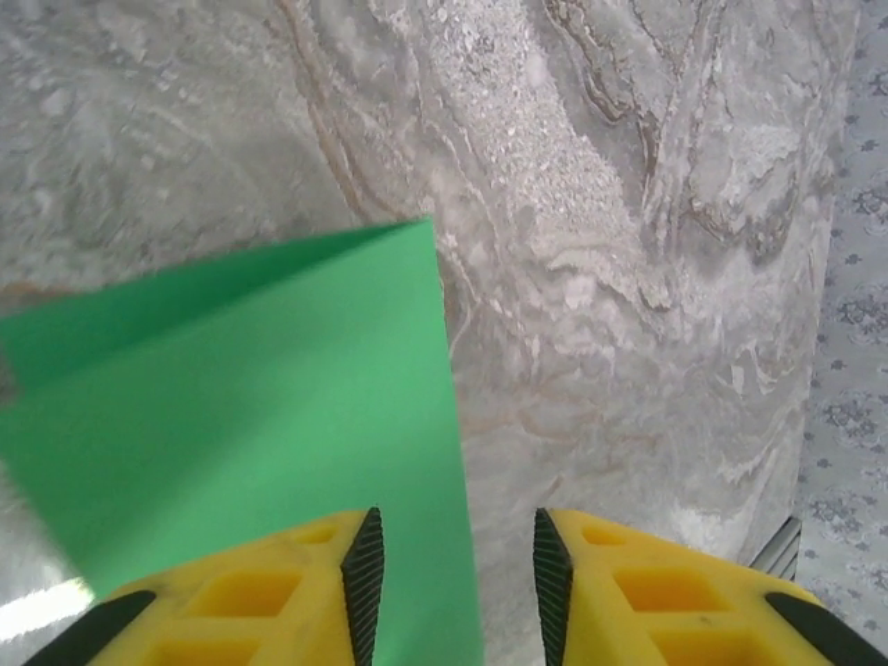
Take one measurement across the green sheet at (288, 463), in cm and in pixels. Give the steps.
Physical size ≈ 12.3 cm
Edges: (30, 498), (458, 441)
Size in the image = √((458 − 30)² + (498 − 441)²) = 432 px
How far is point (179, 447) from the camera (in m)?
0.125
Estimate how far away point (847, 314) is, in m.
0.582
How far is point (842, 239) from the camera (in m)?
0.577
